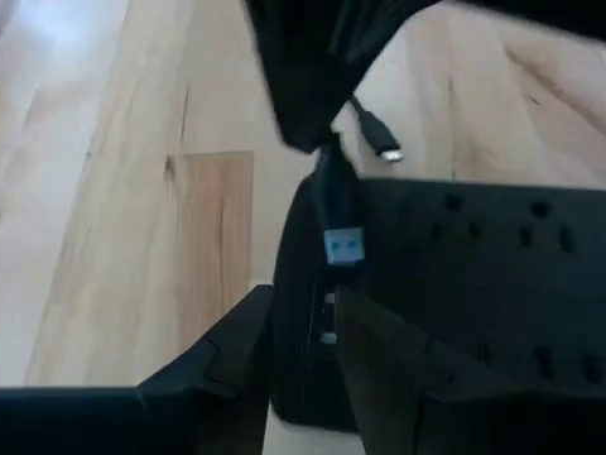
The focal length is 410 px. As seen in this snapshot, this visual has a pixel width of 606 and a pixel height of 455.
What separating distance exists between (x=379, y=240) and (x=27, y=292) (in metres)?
0.16

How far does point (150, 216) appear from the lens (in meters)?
0.20

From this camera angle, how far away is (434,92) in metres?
0.23

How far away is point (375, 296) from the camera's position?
0.14 metres

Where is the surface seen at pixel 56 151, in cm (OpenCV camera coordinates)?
(-14.0, -4.3, 21.9)

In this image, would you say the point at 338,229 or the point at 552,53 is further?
the point at 552,53

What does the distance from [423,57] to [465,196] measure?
0.12 meters

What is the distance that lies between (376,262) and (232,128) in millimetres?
117

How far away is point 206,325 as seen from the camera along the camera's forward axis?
169 mm

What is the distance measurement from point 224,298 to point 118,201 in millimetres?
79

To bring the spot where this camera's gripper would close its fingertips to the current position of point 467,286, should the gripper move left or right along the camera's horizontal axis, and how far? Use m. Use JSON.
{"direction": "right", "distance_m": 0.056}

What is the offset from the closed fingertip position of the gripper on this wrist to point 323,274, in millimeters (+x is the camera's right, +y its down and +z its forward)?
(7, -4, 34)

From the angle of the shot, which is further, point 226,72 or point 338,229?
point 226,72

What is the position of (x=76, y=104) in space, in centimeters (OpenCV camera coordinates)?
(-13.8, -7.5, 23.7)

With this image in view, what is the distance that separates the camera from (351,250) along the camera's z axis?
136 mm

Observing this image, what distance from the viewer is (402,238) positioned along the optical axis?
155 mm

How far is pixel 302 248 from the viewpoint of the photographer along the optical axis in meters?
0.15

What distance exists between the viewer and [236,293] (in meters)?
0.17

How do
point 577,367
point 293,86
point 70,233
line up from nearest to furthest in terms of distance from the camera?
point 293,86 → point 577,367 → point 70,233

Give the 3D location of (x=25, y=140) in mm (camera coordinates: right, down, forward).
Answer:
(-162, -51, 224)

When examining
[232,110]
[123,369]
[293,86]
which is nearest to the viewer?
[293,86]

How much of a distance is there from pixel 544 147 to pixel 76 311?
0.23 meters

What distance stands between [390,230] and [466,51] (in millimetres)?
145

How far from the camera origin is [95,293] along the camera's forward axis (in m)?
0.18

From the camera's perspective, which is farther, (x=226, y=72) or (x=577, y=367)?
(x=226, y=72)

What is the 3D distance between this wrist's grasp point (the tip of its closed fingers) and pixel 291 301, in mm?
30

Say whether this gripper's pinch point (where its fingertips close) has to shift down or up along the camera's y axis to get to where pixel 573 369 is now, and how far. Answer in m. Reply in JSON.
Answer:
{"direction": "down", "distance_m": 0.024}
